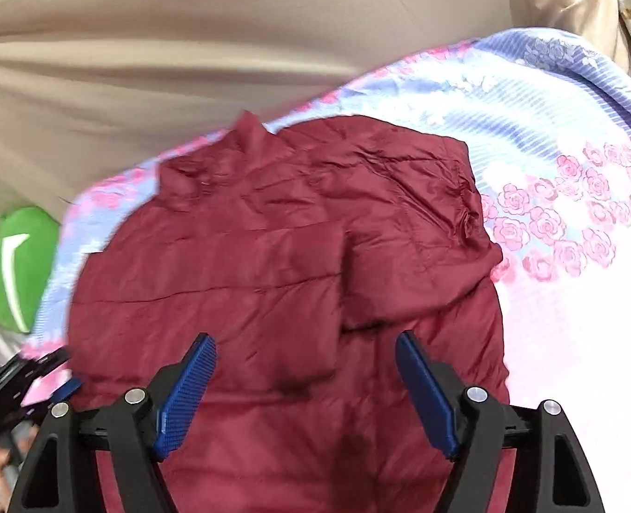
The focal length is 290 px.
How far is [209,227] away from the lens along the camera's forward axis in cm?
30.5

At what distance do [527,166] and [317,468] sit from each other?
31.2 cm

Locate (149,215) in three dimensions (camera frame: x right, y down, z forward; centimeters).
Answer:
(-24.1, -6.1, 36.6)

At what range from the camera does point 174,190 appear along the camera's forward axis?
359 mm

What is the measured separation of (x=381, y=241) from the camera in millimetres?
202

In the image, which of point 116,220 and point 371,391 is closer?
point 371,391

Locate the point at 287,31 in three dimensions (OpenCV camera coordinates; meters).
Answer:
(-0.036, -0.313, 0.310)

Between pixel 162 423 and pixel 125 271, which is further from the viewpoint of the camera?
pixel 125 271

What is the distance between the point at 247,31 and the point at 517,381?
0.48m

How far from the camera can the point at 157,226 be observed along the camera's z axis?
0.35 metres

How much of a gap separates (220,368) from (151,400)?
0.15 meters

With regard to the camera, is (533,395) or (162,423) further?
(533,395)

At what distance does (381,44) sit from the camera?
0.34m

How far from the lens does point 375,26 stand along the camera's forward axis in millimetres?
312

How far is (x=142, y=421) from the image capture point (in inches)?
2.41

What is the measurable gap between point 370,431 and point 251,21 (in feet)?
1.51

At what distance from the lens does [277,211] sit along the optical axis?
250 millimetres

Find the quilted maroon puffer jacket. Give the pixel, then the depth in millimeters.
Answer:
(281, 276), 228 millimeters
